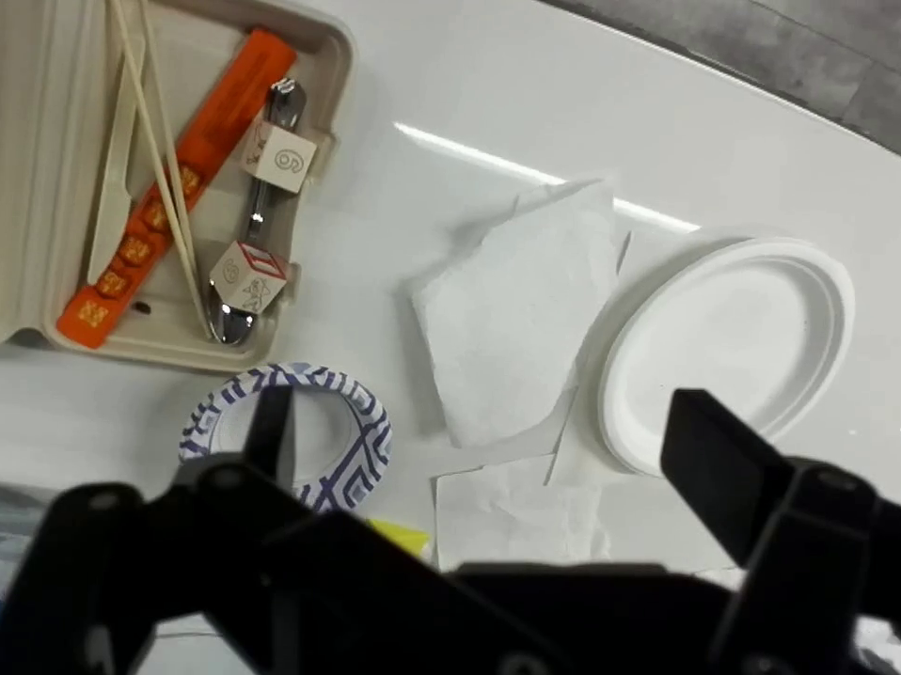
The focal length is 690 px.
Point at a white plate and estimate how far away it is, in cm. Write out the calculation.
Location: (738, 332)
Endpoints: (599, 391), (853, 307)
Span in pixels = √((853 − 599)² + (391 − 307)²) = 268 px
True span ≈ 21.8 cm
Distance from the camera = focal length × true span ÷ span in pixels = 690 × 21.8 ÷ 268 = 56.1 cm
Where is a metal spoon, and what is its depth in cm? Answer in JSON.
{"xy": [232, 322], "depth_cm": 44.5}
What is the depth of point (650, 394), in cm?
57.4
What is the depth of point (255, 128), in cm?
40.1
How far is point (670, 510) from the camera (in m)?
0.654
